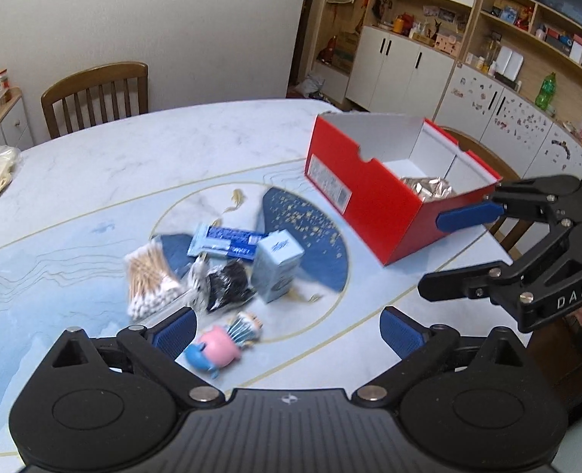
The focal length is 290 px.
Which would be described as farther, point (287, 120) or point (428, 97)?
point (428, 97)

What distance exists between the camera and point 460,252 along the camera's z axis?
403 mm

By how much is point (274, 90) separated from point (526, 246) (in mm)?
1929

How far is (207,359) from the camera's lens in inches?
8.30

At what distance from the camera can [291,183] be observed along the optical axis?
439 millimetres

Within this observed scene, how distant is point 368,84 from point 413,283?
2.443m

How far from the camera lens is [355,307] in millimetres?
304

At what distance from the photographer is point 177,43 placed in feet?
2.958

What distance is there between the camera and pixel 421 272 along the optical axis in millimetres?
357

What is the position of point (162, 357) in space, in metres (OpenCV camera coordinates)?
(-0.037, 0.035, 0.072)

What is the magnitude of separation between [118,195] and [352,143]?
334mm

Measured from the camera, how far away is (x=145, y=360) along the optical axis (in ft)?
0.229

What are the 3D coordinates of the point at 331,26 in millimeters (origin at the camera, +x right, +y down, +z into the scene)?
(431, -2254, 2450)

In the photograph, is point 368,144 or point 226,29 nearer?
point 368,144

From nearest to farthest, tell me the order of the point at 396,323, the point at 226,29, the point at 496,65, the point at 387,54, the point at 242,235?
the point at 396,323, the point at 242,235, the point at 226,29, the point at 496,65, the point at 387,54

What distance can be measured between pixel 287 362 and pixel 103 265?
23.1cm

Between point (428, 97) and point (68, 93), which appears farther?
point (428, 97)

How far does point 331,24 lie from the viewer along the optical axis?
7.971 ft

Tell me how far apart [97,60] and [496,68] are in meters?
2.382

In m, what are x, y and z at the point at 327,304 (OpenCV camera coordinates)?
(0.039, 0.072, 0.301)

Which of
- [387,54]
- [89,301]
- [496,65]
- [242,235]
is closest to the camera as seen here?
[89,301]

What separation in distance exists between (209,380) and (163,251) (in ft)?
0.521

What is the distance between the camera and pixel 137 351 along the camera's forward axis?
0.074m
